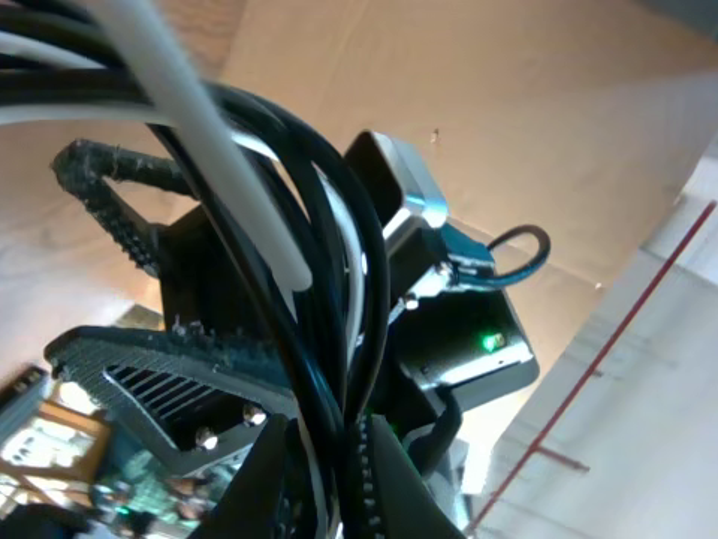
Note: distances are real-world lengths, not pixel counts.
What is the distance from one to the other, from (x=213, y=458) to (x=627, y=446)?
3743 mm

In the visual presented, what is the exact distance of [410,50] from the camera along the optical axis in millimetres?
777

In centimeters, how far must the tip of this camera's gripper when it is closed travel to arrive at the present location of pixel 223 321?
12.0

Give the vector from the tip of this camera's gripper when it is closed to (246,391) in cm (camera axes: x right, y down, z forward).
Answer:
(-2.8, 0.3, 5.0)

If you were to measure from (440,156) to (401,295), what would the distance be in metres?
0.69

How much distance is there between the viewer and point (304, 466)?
0.09m

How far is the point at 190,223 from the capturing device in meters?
0.20

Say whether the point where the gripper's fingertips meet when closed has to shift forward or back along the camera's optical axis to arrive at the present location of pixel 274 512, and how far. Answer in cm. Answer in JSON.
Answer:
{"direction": "back", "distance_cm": 3.3}

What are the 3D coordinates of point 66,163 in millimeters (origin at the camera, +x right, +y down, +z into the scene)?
(-99, -36, 157)

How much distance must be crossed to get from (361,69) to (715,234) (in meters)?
2.77

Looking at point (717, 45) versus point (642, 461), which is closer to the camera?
point (717, 45)

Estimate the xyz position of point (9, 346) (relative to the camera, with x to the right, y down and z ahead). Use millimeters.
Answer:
(-371, 82, 490)

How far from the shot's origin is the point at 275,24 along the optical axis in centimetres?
76.7

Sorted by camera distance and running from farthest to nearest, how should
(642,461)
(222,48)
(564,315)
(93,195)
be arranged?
(642,461)
(564,315)
(222,48)
(93,195)

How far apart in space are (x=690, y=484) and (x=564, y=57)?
2.91 metres

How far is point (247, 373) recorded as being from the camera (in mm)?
145

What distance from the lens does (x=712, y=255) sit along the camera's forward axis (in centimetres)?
272.5

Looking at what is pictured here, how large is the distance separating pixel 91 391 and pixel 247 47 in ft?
2.51

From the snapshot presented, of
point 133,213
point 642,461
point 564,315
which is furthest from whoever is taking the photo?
point 642,461

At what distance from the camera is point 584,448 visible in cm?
347.9

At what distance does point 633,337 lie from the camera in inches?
126.76

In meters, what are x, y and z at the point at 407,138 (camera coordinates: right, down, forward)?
(0.080, -0.220, 0.824)

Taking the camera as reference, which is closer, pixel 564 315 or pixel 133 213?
pixel 133 213

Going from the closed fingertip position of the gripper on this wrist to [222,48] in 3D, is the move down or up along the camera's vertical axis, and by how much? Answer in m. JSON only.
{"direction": "up", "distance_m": 0.374}

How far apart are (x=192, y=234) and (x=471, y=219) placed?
71.8 cm

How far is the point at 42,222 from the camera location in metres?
0.45

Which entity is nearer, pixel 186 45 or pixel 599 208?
pixel 186 45
